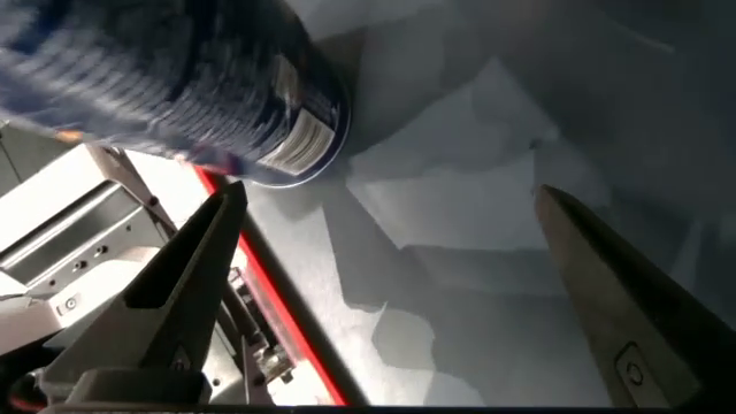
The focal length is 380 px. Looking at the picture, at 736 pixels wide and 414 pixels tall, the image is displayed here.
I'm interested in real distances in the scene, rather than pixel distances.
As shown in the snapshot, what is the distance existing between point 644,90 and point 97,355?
8.18 inches

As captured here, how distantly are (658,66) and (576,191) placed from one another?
0.211 feet

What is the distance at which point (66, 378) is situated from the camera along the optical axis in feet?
0.203

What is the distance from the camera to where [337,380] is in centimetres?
17.8

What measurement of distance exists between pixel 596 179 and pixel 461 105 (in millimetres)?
68

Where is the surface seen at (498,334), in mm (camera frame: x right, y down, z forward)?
(58, 57, 164)

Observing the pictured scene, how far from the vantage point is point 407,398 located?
169 millimetres

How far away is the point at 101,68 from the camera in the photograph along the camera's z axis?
2.71 inches

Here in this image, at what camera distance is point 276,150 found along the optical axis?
5.08 inches

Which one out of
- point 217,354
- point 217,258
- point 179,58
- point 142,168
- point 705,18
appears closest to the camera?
point 179,58

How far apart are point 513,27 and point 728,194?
11.4 centimetres

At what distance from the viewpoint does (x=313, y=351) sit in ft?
0.589

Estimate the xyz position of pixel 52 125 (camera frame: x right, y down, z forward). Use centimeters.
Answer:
(-6.5, -1.6, 7.6)

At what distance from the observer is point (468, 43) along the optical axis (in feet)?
0.588

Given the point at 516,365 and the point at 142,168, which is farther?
the point at 142,168

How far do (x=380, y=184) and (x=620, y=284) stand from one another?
115mm

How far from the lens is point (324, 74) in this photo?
5.85 inches

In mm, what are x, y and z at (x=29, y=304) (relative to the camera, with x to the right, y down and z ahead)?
(-336, 98, 370)

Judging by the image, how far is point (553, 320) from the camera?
0.524ft

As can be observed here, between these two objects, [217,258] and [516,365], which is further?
[516,365]

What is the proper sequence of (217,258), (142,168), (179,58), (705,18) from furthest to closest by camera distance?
(142,168) → (705,18) → (217,258) → (179,58)

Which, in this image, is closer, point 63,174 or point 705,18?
point 705,18

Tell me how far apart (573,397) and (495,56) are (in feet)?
0.507
